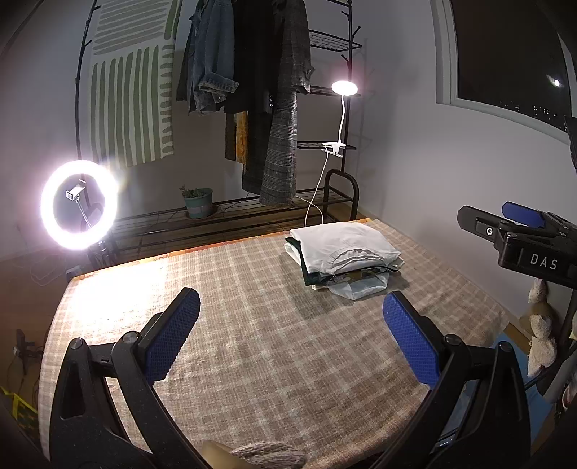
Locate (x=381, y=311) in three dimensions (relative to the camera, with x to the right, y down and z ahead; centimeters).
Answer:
(19.9, 17.9, 43.1)

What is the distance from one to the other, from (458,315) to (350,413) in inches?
14.07

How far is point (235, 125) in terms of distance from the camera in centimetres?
91.6

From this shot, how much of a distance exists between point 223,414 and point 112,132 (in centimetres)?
106.4

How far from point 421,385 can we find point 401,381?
4.0cm

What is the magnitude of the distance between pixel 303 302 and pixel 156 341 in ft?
1.367

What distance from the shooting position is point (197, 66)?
0.580 metres

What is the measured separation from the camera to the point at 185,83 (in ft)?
2.784

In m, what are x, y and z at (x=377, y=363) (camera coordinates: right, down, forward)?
(0.156, 0.237, 0.319)

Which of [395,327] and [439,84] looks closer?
[395,327]

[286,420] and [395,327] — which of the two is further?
[286,420]

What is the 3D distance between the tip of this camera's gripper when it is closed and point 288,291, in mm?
374

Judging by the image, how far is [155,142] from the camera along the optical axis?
2.601 feet

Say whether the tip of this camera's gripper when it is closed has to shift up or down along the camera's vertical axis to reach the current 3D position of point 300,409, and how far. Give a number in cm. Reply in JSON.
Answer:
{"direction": "down", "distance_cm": 23.4}

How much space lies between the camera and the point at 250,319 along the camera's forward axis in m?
0.414

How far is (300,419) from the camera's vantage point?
0.235m

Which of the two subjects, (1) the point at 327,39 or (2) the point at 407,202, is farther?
(2) the point at 407,202

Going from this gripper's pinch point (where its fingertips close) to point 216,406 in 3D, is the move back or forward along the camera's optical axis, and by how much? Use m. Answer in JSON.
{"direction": "forward", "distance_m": 0.116}

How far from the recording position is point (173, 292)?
0.463 metres

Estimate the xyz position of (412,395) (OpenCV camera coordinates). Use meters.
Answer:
(0.204, 0.275, 0.248)

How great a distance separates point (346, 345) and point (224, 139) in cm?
144.9

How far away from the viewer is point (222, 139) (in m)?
1.392

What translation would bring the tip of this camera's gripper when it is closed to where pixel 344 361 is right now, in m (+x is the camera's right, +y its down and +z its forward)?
(0.096, 0.196, 0.199)

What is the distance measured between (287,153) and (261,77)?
1.054ft

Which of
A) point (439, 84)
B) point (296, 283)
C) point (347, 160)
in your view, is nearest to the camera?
point (296, 283)

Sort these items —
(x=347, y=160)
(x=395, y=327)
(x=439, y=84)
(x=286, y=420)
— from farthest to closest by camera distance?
(x=347, y=160) > (x=439, y=84) > (x=286, y=420) > (x=395, y=327)

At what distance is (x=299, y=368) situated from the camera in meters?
0.321
